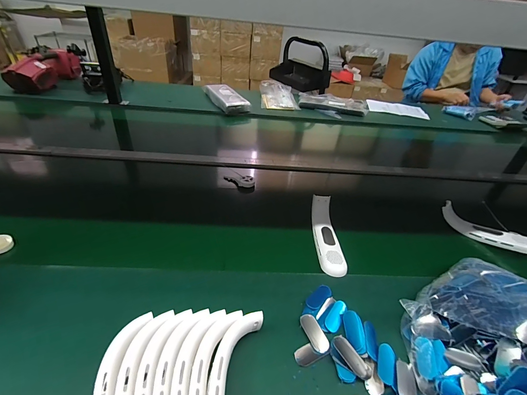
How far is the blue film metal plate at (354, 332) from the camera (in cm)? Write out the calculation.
Edge pixels: (350, 310), (358, 354)
Actual span ≈ 7.1 cm
Apparent span = √((358 − 350)² + (354 − 310)²) = 45 px
Focal length ≈ 270 px
Distance = focal length × actual span / apparent span = 270 × 7.1 / 45 = 42.6 cm
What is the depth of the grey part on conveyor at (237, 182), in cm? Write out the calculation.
Edge pixels: (224, 179), (254, 179)
Actual span ≈ 8.6 cm
Apparent span = 254 − 224 = 30 px
Distance = focal length × actual span / apparent span = 270 × 8.6 / 30 = 77.4 cm
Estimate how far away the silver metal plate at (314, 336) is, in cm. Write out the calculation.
Edge pixels: (303, 314), (325, 352)
Actual span ≈ 6.9 cm
Apparent span = √((325 − 303)² + (352 − 314)²) = 44 px
Distance = focal length × actual span / apparent span = 270 × 6.9 / 44 = 42.3 cm
